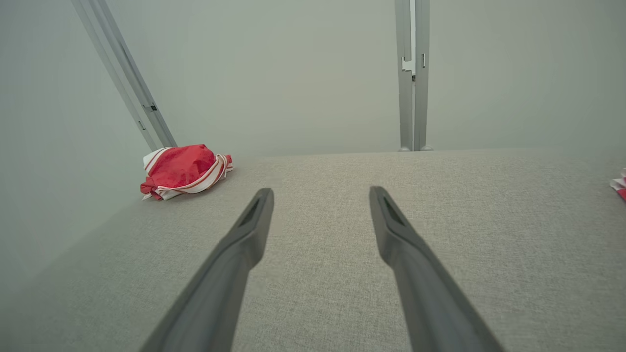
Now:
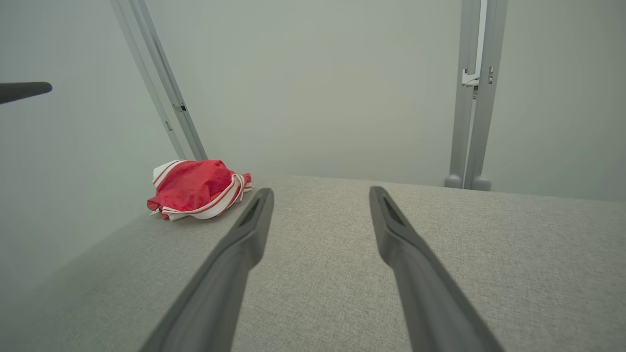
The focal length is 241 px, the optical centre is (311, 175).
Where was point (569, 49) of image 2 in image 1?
[480, 36]
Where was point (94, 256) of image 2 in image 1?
[97, 236]
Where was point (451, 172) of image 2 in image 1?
[401, 144]
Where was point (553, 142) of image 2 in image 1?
[476, 112]
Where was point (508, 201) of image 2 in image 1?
[433, 153]
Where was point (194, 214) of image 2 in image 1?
[186, 189]
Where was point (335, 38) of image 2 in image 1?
[294, 35]
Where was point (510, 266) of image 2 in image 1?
[427, 190]
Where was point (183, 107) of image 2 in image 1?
[153, 107]
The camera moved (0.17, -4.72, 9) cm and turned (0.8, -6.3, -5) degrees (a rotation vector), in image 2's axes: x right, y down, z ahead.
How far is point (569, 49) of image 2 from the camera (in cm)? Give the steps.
Same point in image 1: (480, 36)
Lens distortion: too large to triangulate
Estimated depth ≈ 42.5 cm
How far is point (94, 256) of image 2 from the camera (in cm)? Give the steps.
Same point in image 1: (97, 236)
Lens distortion: too large to triangulate
Estimated depth ≈ 38.9 cm
